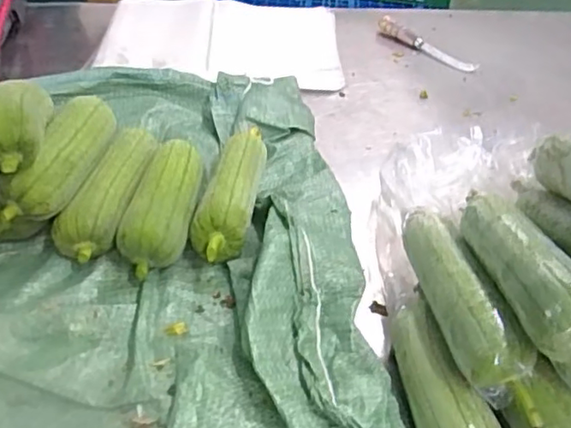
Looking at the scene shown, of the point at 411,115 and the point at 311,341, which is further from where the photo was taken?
the point at 411,115

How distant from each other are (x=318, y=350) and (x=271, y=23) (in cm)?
75.2

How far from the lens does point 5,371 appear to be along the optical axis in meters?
0.52

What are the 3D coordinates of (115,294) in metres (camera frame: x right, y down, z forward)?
(-0.168, 0.080, 0.604)

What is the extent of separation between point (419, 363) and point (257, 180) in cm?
30.0

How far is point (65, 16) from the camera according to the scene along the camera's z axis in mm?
1038

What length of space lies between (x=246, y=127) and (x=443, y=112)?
1.111 ft

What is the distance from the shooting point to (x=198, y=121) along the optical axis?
82.6cm

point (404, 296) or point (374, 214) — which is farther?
point (374, 214)

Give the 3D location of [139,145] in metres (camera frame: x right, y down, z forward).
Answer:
(-0.170, -0.081, 0.709)

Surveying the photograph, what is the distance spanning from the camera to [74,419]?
50.1 cm

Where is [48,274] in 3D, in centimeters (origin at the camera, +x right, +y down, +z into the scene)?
(-23.6, 6.0, 60.9)

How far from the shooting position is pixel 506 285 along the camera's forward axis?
0.46 m

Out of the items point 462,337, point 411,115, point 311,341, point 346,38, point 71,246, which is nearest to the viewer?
point 462,337

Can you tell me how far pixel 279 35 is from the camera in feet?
3.64

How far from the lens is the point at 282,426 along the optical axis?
19.71 inches

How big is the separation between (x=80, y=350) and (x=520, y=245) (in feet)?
1.28

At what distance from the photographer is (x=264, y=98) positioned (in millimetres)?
813

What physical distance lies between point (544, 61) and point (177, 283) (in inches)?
31.90

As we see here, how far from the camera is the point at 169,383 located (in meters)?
0.52

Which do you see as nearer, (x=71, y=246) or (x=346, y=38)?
(x=71, y=246)

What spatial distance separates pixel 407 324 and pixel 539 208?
164 millimetres

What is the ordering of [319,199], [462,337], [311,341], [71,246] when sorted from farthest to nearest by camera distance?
1. [319,199]
2. [71,246]
3. [311,341]
4. [462,337]
